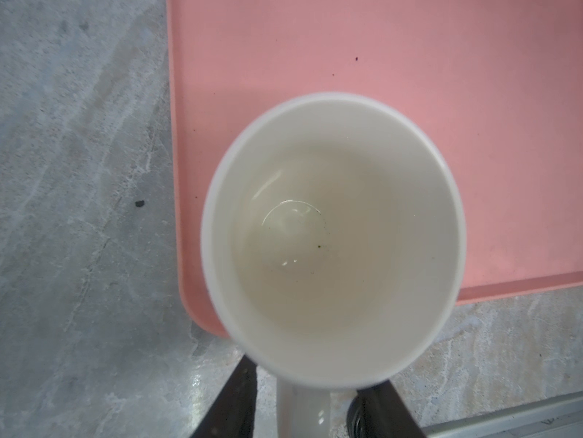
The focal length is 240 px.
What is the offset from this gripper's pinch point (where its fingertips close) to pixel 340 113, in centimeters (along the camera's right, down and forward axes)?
(1.1, -8.4, -1.6)

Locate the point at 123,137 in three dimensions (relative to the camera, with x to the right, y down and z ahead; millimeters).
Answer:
(-108, -49, 165)

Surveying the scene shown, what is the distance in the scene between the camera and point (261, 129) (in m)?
0.070

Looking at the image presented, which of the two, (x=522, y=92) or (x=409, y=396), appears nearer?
(x=409, y=396)

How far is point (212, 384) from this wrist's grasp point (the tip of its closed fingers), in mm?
101

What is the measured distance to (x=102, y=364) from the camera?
0.506ft

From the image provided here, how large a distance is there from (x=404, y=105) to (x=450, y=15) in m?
0.091

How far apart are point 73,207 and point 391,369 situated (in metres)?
0.192

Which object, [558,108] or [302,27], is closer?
[302,27]

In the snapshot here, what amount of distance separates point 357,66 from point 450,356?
8.90 inches

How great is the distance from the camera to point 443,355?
0.617 feet

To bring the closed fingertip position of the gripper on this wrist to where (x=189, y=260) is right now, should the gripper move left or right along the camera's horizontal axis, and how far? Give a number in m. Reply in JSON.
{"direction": "left", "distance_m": 0.069}

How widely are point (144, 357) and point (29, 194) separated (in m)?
0.115

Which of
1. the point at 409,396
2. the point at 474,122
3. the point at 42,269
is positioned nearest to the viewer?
the point at 42,269

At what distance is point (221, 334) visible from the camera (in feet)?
0.511

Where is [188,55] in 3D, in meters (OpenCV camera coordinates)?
(-0.069, -0.103, 0.171)

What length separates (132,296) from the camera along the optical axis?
0.159 meters

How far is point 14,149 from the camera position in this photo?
0.512 feet

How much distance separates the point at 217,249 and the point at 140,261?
11.9cm

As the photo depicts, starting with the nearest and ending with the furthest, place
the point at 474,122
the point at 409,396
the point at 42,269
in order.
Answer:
the point at 42,269
the point at 409,396
the point at 474,122

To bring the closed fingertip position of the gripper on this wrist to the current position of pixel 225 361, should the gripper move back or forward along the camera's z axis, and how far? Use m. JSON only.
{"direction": "forward", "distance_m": 0.072}

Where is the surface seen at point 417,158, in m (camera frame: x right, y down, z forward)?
(0.042, -0.019, 0.081)

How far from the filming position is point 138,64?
0.170 m

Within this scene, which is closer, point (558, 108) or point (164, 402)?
point (164, 402)

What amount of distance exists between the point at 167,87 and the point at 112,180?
2.64 inches

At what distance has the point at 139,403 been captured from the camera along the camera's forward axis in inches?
6.12

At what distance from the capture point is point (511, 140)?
0.208 meters
